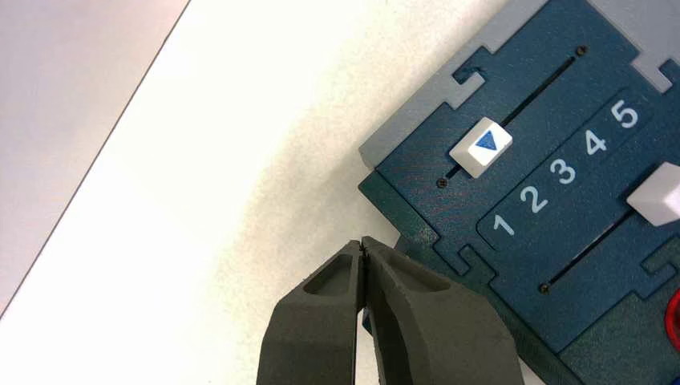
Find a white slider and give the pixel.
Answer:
[481, 145]

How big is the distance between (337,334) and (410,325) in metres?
0.02

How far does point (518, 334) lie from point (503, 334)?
83mm

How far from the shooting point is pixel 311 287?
0.09 m

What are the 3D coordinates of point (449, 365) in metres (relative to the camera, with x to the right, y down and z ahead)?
(0.022, 0.034, 0.069)

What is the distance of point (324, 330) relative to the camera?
73mm

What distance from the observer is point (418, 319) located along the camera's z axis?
76 mm

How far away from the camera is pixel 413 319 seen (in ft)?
0.25

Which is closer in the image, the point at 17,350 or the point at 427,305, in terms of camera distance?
the point at 427,305

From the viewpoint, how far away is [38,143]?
0.23 meters

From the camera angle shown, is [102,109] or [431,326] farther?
[102,109]

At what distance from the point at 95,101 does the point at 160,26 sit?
0.212 ft

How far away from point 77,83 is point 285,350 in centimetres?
24.3

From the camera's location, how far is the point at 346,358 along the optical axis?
0.225 ft

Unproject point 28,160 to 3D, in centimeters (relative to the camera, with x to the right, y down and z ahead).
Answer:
(-20.4, -2.2, 22.6)

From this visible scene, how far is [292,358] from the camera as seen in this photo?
0.226ft

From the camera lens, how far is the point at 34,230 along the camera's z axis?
233mm
